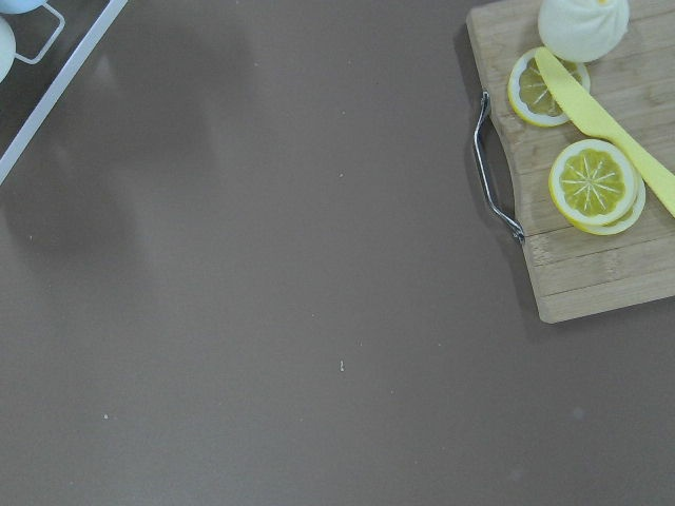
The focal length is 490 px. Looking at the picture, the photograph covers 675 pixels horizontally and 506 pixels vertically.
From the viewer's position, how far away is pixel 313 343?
1.228 ft

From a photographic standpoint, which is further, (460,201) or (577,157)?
(460,201)

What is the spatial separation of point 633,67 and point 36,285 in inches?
18.93

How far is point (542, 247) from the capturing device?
353mm

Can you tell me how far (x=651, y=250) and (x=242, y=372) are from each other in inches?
12.31

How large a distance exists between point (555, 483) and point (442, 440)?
8.8 cm

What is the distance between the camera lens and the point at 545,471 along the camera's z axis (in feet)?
1.192

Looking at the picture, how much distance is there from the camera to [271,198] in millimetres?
380

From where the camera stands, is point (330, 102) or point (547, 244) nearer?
point (547, 244)

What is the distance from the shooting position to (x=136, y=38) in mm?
389

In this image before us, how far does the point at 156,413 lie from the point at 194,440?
1.41 inches

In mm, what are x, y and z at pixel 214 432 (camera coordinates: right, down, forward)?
(-94, 135, 375)

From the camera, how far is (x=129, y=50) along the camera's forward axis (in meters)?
0.389

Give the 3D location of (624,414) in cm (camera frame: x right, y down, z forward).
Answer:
(21.2, 11.8, 36.2)

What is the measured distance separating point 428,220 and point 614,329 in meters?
0.159

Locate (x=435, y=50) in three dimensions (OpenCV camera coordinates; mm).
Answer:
(75, -159, 377)

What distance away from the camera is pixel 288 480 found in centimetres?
37.1

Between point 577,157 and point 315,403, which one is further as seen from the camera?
point 315,403

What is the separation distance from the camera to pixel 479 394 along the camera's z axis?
367 mm

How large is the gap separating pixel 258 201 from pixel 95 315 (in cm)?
15.6

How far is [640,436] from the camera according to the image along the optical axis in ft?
1.184
